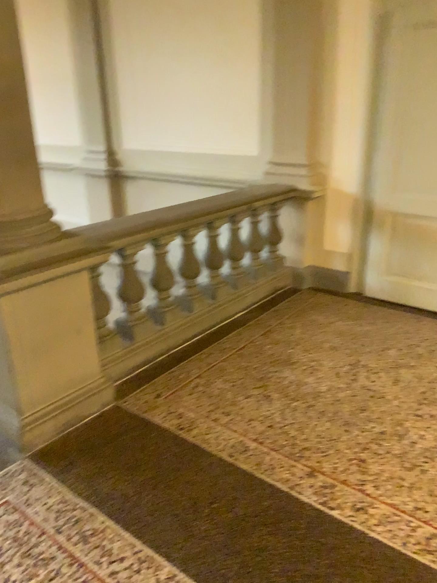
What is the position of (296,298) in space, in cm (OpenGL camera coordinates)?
(67, -11, -410)

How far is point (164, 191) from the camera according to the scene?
4.95m

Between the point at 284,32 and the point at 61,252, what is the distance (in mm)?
2875

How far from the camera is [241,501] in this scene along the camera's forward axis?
6.61 ft

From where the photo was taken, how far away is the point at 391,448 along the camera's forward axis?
2.30 meters

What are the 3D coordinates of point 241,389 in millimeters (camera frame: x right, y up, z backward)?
(138, -609, -2814)

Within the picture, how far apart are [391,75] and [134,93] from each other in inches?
99.1

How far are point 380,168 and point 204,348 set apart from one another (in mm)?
1947

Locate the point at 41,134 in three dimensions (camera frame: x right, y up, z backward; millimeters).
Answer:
(-765, 653, -2088)

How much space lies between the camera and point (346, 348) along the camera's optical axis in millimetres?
3238

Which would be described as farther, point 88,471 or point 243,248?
point 243,248

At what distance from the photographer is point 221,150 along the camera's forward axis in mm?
4645

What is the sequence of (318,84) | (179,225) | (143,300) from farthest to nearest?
(318,84)
(143,300)
(179,225)

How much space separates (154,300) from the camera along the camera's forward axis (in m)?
3.30

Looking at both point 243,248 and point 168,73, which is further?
point 168,73

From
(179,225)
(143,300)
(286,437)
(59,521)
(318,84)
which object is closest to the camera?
(59,521)

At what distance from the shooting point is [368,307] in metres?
3.87

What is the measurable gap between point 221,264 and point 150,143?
1898mm

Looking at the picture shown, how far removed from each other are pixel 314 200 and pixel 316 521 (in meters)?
2.83

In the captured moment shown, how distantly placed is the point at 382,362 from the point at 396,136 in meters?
1.73

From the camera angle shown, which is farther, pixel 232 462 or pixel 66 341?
pixel 66 341

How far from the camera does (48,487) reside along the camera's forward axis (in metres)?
2.10

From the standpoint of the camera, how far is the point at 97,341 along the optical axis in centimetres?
292
